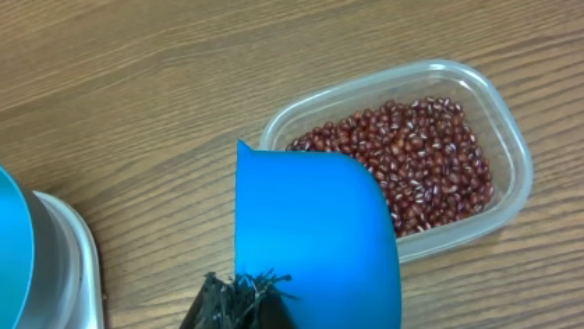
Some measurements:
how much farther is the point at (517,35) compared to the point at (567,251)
Approx. 52 millimetres
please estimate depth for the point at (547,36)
Approx. 376 millimetres
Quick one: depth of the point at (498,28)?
Approx. 383 millimetres
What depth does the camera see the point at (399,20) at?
Approx. 396 millimetres
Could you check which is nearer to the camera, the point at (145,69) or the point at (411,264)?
The point at (411,264)
